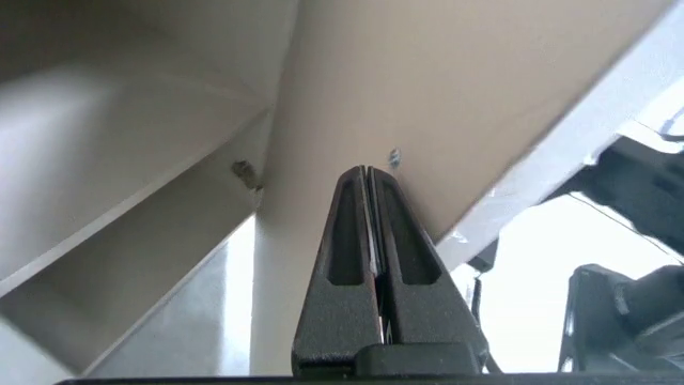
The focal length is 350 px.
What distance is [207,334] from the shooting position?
25.46 inches

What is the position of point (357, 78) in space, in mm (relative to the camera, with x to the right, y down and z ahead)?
(10, -71, 205)

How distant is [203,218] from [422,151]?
1.844ft

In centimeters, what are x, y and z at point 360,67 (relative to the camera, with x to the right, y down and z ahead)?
(1.1, -7.6, 20.2)

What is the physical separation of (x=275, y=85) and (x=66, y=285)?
0.41 m

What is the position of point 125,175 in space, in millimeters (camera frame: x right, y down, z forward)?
(-208, -22, 333)

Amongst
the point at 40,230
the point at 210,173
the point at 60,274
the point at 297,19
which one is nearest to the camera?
the point at 40,230

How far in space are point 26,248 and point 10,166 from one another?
8.8cm

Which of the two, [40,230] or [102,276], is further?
[102,276]

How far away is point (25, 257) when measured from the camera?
10.44 inches

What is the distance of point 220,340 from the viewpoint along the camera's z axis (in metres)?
0.65

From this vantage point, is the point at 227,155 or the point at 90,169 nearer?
the point at 90,169

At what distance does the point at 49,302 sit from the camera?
1.536 ft

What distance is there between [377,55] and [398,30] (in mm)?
16

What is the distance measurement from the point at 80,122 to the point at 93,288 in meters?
0.27

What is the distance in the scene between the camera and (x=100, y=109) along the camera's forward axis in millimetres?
369

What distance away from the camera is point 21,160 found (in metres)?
0.31

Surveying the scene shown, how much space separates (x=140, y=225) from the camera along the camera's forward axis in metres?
0.57

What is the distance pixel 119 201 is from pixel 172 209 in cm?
30.7

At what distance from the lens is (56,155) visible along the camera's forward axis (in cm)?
32.2

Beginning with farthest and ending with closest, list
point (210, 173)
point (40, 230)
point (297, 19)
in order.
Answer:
1. point (210, 173)
2. point (297, 19)
3. point (40, 230)

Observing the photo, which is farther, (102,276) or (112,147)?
(102,276)

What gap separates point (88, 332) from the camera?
472 millimetres
